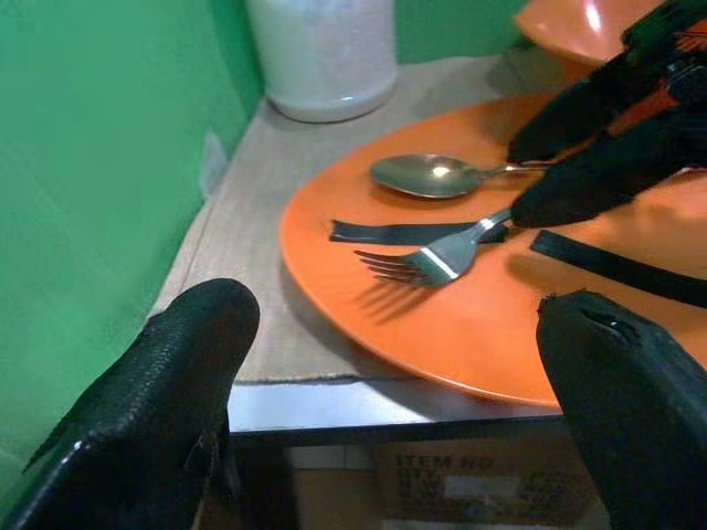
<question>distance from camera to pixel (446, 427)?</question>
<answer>It's roughly 18 centimetres from the lens.</answer>
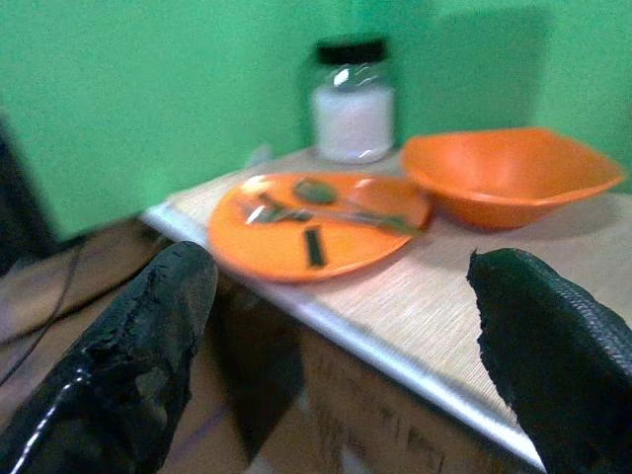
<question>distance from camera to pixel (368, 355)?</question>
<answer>It's roughly 27 centimetres from the lens.</answer>
